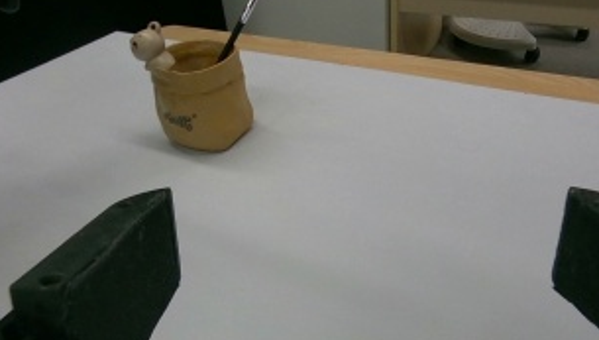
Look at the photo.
For this photo, is the thin brush at (242, 20) or the spot at pixel (370, 333) closer to the camera?
The spot at pixel (370, 333) is nearer.
Is the spot at pixel (301, 183) farther from the camera than the spot at pixel (440, 113), or is it the other way around?
the spot at pixel (440, 113)
So how far away from us is the spot at pixel (466, 250) in this picture?
259 mm from the camera.
